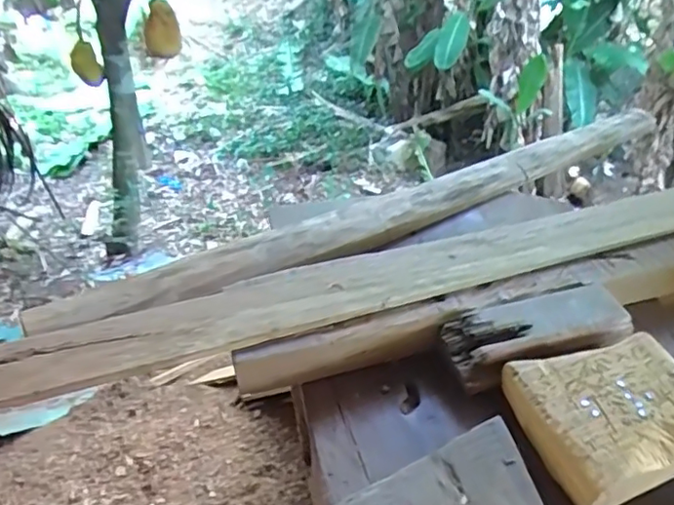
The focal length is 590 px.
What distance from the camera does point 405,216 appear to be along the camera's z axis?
0.656 m

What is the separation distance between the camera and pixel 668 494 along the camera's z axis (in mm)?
396

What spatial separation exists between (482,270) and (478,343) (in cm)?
8.3

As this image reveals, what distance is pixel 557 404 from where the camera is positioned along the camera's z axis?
1.368ft

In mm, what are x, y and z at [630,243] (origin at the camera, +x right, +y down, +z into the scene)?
(288, -9, 564)

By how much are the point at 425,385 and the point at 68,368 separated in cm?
27.4

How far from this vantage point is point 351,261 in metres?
0.555

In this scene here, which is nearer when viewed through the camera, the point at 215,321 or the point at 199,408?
the point at 215,321

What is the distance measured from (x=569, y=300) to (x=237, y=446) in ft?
3.631

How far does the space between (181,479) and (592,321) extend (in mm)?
1132

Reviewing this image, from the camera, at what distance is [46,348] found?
18.50 inches

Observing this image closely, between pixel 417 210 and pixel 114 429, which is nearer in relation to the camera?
pixel 417 210

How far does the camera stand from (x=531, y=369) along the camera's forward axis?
0.445 metres

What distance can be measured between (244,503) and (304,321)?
3.044 ft

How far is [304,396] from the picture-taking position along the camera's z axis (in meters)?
0.483

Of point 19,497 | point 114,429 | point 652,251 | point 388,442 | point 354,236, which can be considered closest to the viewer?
point 388,442

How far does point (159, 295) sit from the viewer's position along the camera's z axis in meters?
0.531

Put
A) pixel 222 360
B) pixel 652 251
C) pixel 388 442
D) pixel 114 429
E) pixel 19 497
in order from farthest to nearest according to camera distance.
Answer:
1. pixel 222 360
2. pixel 114 429
3. pixel 19 497
4. pixel 652 251
5. pixel 388 442

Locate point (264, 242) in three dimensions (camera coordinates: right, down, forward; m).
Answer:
(-0.071, -0.010, 0.594)

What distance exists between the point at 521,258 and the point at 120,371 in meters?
0.357

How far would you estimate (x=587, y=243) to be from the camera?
0.564m

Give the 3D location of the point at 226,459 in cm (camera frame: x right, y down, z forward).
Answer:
(-25.6, 48.5, 139.3)
